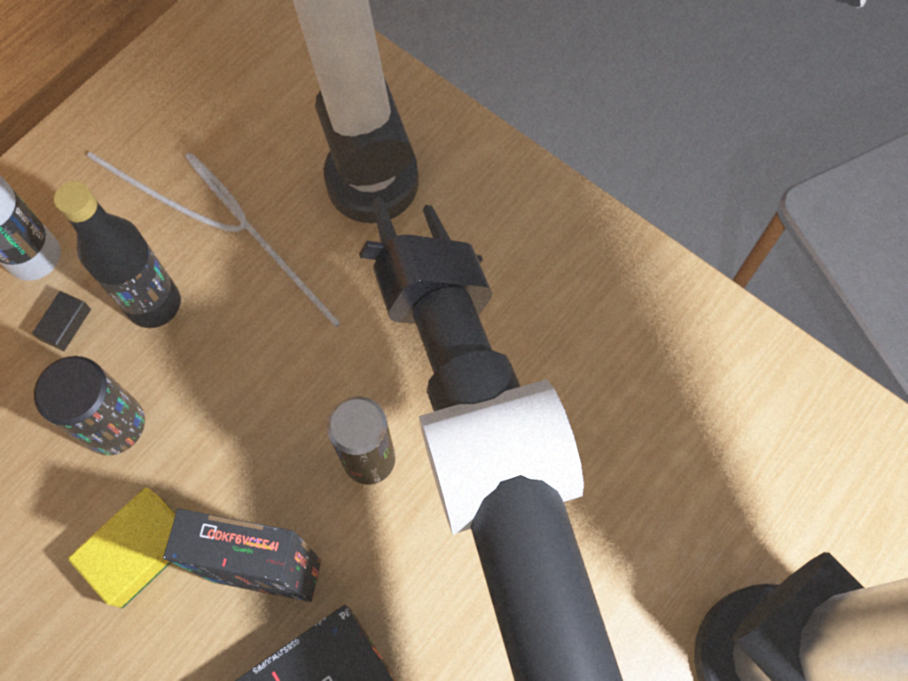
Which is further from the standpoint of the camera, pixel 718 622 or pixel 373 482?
pixel 373 482

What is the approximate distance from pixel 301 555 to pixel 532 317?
0.358 m

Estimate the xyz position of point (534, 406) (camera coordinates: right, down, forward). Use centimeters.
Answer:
(5.5, 4.5, 66.9)

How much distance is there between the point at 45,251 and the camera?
102.4 cm

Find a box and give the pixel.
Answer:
(243, 554)

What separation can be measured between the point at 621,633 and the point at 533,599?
1.101ft

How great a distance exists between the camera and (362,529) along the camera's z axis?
3.123ft

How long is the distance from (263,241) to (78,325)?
0.212 meters

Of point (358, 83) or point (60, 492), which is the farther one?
point (60, 492)

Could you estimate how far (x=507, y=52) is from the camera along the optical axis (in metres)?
2.220

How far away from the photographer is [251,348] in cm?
101.8

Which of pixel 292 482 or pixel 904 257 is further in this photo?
pixel 904 257

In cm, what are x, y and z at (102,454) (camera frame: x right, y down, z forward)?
(-35.2, 11.4, 97.2)

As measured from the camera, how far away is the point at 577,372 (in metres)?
1.007

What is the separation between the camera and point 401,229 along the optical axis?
1.066 meters

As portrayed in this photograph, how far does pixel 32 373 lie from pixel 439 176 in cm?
48.1

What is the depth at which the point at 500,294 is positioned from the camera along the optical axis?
103.8 cm

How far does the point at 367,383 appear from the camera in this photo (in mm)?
1004
